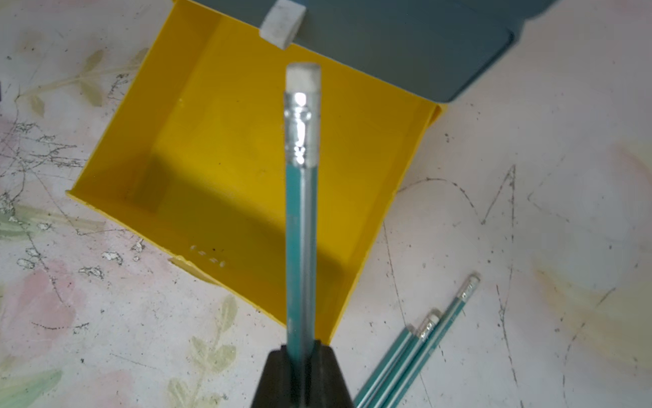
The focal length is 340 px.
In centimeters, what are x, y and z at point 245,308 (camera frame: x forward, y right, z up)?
(26.0, -6.3, -7.4)

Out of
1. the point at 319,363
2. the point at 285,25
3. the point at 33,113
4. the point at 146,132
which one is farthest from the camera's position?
the point at 33,113

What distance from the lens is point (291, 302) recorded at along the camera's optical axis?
85mm

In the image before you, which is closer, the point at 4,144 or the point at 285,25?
the point at 285,25

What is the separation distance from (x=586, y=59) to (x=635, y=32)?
0.045m

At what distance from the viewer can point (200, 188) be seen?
264 millimetres

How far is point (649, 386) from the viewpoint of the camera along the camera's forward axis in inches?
10.38

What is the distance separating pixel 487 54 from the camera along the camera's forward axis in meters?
0.140

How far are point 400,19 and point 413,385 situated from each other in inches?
8.98

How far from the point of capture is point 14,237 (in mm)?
259

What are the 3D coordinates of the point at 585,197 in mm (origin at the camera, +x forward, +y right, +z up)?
(273, 193, 6)

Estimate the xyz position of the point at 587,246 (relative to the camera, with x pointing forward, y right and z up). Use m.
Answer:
(0.270, 0.190, -0.028)

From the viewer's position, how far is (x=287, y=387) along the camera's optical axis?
81 mm

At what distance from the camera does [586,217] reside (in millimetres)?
272

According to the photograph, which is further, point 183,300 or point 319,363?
point 183,300

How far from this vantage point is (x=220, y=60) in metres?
0.269

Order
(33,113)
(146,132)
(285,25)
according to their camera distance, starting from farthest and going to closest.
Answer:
(33,113) > (146,132) > (285,25)

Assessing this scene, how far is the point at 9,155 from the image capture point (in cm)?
26.5

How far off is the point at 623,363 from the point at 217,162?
323mm

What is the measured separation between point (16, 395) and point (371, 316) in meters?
0.278

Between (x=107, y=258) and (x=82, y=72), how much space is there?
154mm
